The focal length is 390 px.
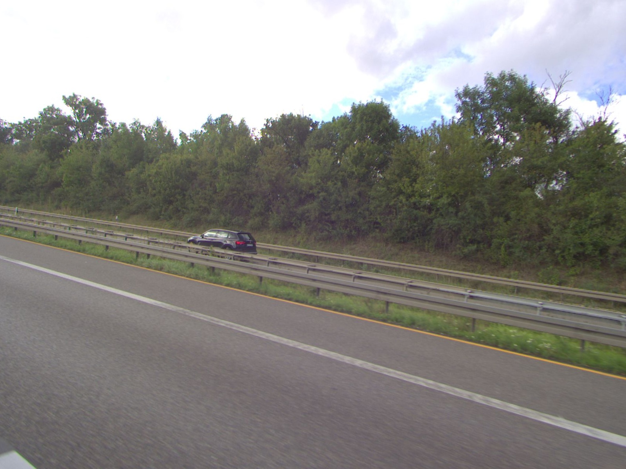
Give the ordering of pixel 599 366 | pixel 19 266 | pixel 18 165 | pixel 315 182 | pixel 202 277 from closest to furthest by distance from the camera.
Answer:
pixel 599 366 < pixel 19 266 < pixel 202 277 < pixel 315 182 < pixel 18 165

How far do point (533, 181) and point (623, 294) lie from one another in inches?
395

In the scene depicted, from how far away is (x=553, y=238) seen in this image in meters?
21.2

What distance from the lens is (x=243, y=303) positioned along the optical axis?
8.70 m

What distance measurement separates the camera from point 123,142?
47.6 meters

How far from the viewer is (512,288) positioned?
2104 cm

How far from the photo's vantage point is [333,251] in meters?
27.5

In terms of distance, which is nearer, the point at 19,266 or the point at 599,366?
the point at 599,366

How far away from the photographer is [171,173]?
38.3 m

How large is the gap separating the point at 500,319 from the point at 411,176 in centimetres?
2117

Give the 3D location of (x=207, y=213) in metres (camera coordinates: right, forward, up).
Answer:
(-9.81, 35.61, 1.89)

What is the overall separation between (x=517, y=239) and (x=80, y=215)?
142 ft

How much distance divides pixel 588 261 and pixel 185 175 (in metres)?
33.3

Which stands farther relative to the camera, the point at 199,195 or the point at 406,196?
the point at 199,195

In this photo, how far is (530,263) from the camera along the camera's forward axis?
2237 centimetres

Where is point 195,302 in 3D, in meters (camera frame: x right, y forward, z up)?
(-2.47, 8.01, -1.38)

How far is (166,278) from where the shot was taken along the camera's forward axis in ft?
37.1

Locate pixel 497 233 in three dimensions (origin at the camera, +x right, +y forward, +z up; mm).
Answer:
(11157, 23685, 56)

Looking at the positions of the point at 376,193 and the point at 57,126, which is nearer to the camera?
the point at 376,193

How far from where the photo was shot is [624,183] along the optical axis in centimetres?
2260

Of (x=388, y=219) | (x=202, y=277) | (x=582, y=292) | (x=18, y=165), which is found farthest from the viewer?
(x=18, y=165)

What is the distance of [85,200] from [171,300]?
1700 inches

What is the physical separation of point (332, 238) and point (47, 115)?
61452mm
